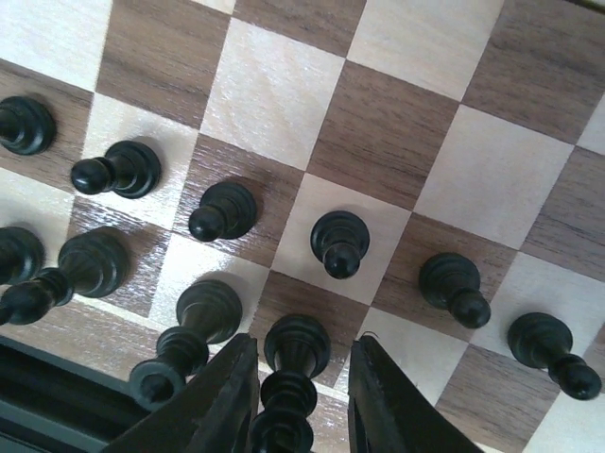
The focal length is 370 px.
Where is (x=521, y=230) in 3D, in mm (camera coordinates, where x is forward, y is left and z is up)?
(97, -58, -1)

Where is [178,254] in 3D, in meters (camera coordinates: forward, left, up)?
(0.108, 0.037, -0.008)

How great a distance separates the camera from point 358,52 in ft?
0.299

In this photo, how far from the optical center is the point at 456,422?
0.112 metres

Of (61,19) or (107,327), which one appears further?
(107,327)

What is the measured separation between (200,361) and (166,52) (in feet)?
0.257

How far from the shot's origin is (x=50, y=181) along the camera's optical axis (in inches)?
4.20

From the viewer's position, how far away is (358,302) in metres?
0.106

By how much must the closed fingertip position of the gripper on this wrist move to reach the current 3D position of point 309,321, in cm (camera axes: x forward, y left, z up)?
(1.1, -0.1, 0.6)

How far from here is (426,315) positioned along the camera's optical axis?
0.346 ft

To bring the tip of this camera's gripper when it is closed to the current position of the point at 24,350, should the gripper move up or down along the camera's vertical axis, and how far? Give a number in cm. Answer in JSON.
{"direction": "down", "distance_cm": 2.6}

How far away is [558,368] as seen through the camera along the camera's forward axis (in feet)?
0.285

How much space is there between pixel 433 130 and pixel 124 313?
105mm

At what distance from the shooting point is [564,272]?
0.099 meters

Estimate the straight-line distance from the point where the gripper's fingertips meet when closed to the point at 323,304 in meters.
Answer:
0.017

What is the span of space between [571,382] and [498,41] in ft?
0.266

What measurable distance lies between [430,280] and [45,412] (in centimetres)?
17.3

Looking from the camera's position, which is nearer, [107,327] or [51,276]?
[51,276]

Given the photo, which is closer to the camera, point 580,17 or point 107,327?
point 580,17

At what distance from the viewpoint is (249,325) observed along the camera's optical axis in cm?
11.1

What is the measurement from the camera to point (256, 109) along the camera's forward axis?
0.097 meters

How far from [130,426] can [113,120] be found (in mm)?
140

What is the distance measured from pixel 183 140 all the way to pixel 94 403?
14.2 centimetres

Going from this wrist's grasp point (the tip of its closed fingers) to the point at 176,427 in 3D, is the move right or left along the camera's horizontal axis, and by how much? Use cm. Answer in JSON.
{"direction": "left", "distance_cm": 1.9}

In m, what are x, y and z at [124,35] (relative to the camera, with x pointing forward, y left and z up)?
(0.095, 0.047, 0.050)
